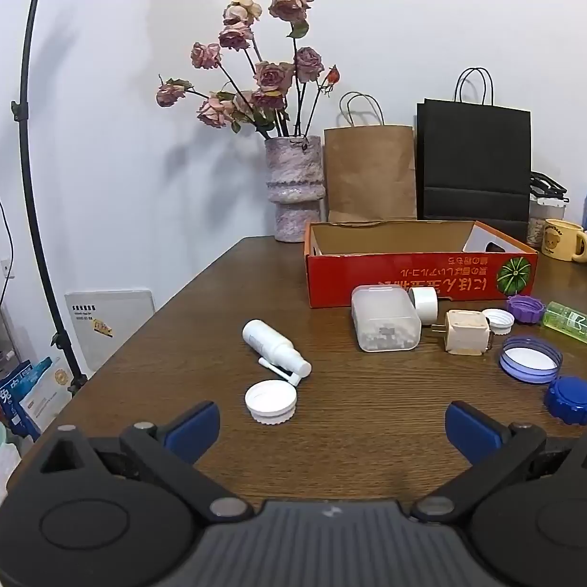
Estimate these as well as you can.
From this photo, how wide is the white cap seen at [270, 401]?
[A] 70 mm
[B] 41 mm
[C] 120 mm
[B]
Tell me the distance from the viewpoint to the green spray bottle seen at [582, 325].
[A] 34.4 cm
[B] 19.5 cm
[A]
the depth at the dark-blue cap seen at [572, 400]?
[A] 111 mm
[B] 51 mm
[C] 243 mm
[C]
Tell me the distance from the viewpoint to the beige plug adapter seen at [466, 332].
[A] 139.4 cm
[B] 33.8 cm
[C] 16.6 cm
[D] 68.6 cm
[B]
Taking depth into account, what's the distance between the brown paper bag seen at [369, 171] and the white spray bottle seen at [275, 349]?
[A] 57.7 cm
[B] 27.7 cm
[A]
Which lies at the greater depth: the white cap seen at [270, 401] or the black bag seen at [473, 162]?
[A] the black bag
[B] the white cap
[A]
